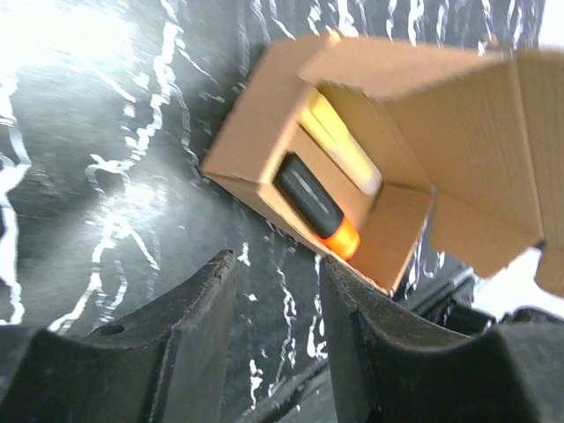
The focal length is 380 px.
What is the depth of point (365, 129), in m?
0.268
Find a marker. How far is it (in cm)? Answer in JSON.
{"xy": [295, 181], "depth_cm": 25.0}
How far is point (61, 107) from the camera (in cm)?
16.1
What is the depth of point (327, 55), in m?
0.189
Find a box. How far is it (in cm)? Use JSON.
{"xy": [510, 143], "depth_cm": 18.9}
